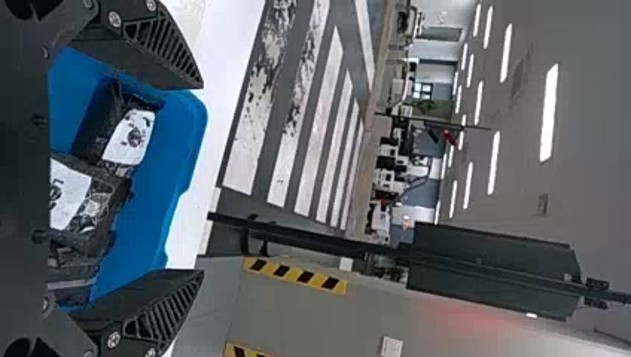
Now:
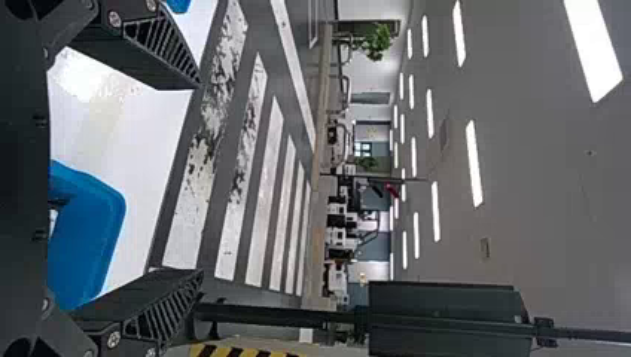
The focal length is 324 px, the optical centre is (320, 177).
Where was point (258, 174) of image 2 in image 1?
[313, 108]
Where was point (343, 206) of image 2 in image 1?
[394, 148]
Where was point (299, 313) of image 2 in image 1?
[343, 242]
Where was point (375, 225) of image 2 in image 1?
[426, 171]
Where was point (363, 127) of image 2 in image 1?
[427, 66]
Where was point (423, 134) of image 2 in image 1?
[493, 78]
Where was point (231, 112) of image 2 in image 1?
[291, 41]
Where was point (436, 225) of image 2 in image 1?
[492, 177]
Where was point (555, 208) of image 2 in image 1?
out of view
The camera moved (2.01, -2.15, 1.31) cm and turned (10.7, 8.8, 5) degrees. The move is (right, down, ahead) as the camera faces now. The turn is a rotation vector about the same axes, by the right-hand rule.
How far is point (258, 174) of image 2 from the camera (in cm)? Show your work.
In image 1: (313, 108)
Lens distortion: small
Without the rotation = (313, 108) rotated by (-10.7, -8.8, -5) degrees = (260, 172)
Shift in x = 260 − 258 = 2 px, too small to triangulate
Depth ≈ 348.1 cm
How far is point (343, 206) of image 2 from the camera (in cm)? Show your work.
In image 1: (394, 148)
Lens distortion: small
Without the rotation = (394, 148) rotated by (-10.7, -8.8, -5) degrees = (343, 205)
Shift in y = 205 − 206 = -1 px, too small to triangulate
Depth ≈ 985.7 cm
